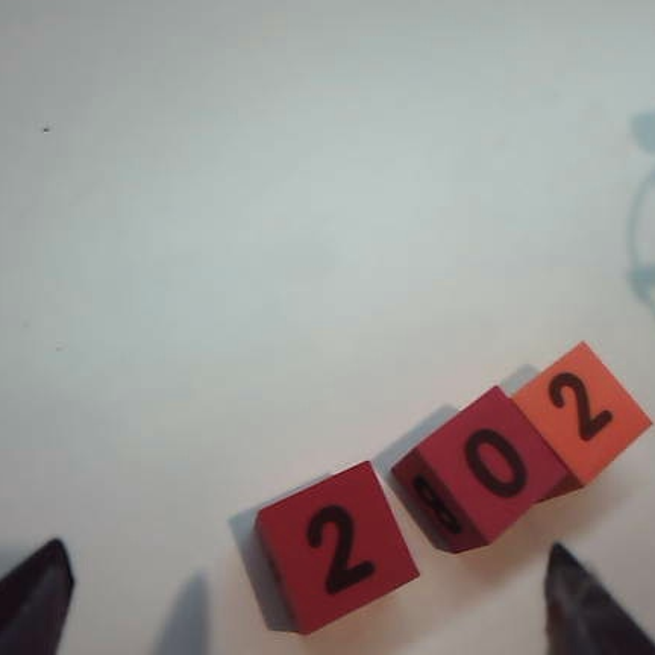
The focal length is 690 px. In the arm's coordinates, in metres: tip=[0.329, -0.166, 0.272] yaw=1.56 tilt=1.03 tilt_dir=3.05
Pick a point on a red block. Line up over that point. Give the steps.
Red block: pixel (331, 537)
Going straight down, the gripper lands at: (271, 646)
Error right in the picture ≈ 0.020 m
Error up in the picture ≈ 0.037 m
Picture right, in the arm's axes = (cos(yaw), sin(yaw)) = (cos(1.56), sin(1.56)) = (0.011, 1.000)
Picture up, in the arm's axes = (-sin(yaw), cos(yaw)) = (-1.000, 0.011)
Move = error right × picture right + error up × picture up = 0.020 × (0.011, 1.000) + 0.037 × (-1.000, 0.011) = (-0.037, 0.020) m
Goal = tip + move = (0.329, -0.166) + (-0.037, 0.020) = (0.292, -0.146) m
Distance to move = √((-0.037)² + 0.020²) = 0.042 m
Lined up before the move (within 0.02 m)? 0.042 ≥ 0.02, so no
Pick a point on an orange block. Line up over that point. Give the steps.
Orange block: pixel (576, 404)
Going straight down, the gripper lands at: (271, 646)
Error right in the picture ≈ 0.129 m
Error up in the picture ≈ 0.100 m
Picture right, in the arm's axes = (cos(yaw), sin(yaw)) = (cos(1.56), sin(1.56)) = (0.011, 1.000)
Picture up, in the arm's axes = (-sin(yaw), cos(yaw)) = (-1.000, 0.011)
Move = error right × picture right + error up × picture up = 0.129 × (0.011, 1.000) + 0.100 × (-1.000, 0.011) = (-0.099, 0.130) m
Goal = tip + move = (0.329, -0.166) + (-0.099, 0.130) = (0.230, -0.036) m
Distance to move = √((-0.099)² + 0.130²) = 0.163 m
Lined up before the move (within 0.02 m)? 0.163 ≥ 0.02, so no
